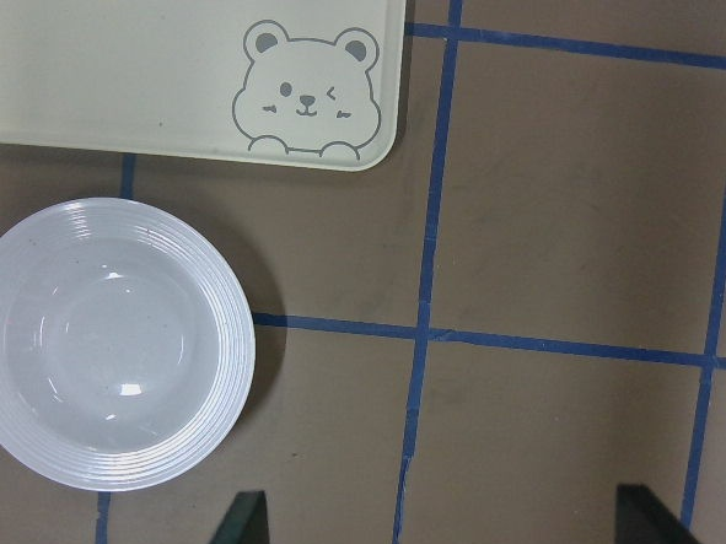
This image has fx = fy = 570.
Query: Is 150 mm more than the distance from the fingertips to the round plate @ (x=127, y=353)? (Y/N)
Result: N
